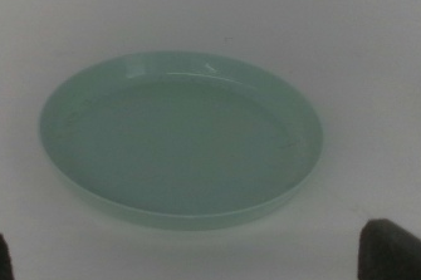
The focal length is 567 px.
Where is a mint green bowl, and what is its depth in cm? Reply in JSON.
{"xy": [181, 138], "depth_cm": 38.0}
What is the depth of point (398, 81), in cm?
46.0
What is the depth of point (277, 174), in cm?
35.0
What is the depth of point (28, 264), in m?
0.289
